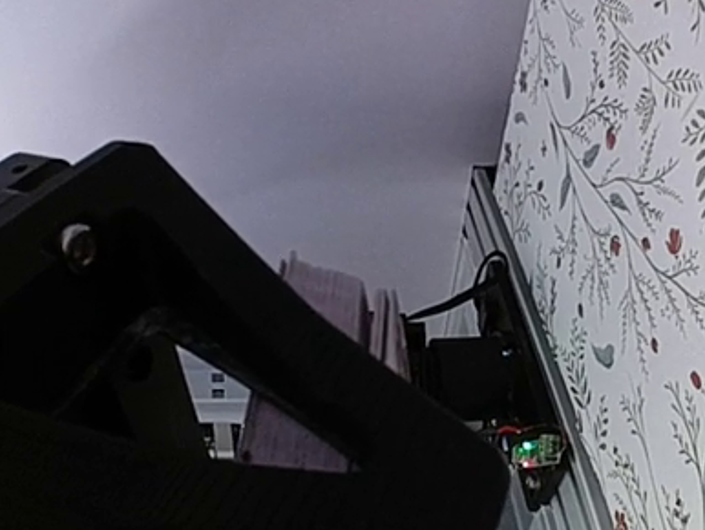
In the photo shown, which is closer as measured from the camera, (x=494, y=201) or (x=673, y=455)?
(x=673, y=455)

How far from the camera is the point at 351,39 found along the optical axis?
0.50 m

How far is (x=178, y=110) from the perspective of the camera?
1.774 feet

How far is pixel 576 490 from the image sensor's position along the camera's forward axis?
338mm

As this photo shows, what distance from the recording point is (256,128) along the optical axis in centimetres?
55.5

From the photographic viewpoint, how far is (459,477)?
63 mm

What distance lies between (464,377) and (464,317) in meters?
0.17

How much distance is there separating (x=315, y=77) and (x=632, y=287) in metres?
0.34

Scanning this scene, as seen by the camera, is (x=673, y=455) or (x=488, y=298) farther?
(x=488, y=298)

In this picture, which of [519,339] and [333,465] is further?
[519,339]

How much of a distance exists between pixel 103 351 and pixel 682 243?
230 millimetres

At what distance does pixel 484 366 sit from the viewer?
16.69 inches

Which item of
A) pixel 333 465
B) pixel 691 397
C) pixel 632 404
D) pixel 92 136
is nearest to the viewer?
pixel 333 465

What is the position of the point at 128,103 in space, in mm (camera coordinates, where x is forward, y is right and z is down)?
(534, -206, -146)

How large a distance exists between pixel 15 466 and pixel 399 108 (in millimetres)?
518

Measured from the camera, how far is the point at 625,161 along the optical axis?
28.4 cm

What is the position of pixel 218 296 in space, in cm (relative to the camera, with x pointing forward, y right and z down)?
(8.0, -1.8, 0.4)

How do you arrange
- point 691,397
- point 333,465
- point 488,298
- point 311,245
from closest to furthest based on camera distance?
point 333,465, point 691,397, point 488,298, point 311,245

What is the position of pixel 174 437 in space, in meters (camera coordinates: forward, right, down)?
(0.133, -0.040, 0.038)

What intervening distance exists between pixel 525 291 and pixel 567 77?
15.9 centimetres

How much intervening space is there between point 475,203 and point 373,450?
21.07 inches

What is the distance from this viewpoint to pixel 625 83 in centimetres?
27.9

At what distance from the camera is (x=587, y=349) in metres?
0.33
